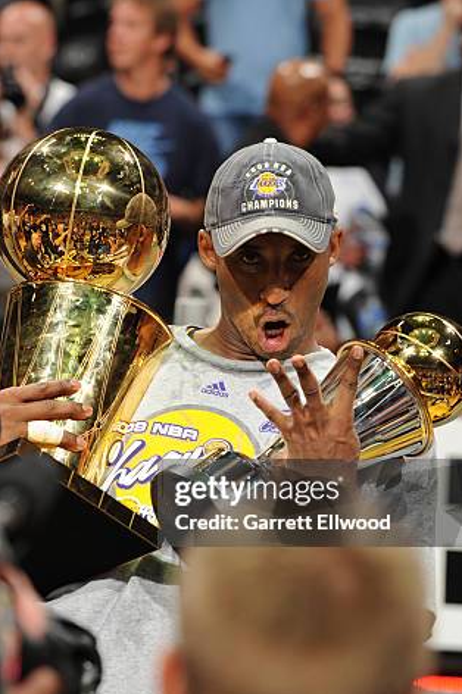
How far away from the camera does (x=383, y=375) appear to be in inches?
223

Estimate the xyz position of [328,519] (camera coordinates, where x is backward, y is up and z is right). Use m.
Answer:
(-5.08, -0.26, 0.15)

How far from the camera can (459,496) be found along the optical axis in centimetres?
592

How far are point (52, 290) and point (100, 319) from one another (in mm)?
122

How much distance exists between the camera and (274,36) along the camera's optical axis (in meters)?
15.5

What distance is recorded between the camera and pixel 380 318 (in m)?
13.4

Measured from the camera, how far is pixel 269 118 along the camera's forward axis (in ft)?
42.5

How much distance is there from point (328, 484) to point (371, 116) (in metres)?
8.69

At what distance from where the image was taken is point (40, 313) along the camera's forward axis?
6132 millimetres

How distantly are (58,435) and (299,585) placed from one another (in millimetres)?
2388

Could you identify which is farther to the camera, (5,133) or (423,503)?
(5,133)

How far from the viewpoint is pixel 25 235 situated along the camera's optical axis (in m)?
6.41

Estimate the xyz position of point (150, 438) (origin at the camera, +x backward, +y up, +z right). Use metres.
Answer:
(-6.05, -0.16, -0.14)

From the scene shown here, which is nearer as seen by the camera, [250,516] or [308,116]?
[250,516]

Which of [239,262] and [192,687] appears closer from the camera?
[192,687]

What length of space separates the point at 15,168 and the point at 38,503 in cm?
287

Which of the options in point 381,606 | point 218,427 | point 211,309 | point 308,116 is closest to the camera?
point 381,606

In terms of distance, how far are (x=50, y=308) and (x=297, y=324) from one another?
49 cm

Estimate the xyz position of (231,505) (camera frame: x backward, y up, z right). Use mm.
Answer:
(-5149, -241, 1)

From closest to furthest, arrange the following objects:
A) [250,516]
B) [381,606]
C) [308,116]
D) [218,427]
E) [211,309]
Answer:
[381,606], [250,516], [218,427], [211,309], [308,116]

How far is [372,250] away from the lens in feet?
45.5

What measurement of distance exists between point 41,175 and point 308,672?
3287 millimetres

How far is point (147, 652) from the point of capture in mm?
5652
